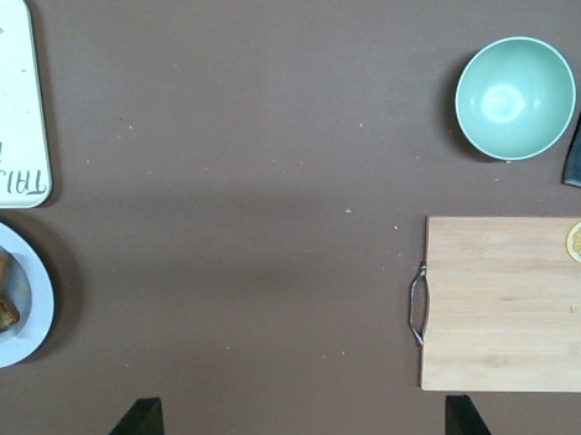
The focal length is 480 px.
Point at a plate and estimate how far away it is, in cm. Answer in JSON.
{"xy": [27, 283], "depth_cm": 61.5}
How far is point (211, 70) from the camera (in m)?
0.581
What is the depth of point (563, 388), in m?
0.637
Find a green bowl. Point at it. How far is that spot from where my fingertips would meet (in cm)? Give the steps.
Where the fingertips would meet: at (305, 404), depth ~ 16.4 cm
Green bowl: at (517, 88), depth ~ 56.5 cm
Forward = object depth - fingertip depth = 56.5 - 16.4 = 40.1 cm
Right of the fingertips ~ 22.4 cm
Down from the fingertips ~ -22.7 cm
Distance = sqrt(forward**2 + right**2 + down**2) = sqrt(40.1**2 + 22.4**2 + (-22.7)**2) = 51.2 cm
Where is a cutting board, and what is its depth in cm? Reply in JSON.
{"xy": [517, 317], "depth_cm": 62.0}
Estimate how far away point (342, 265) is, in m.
0.624
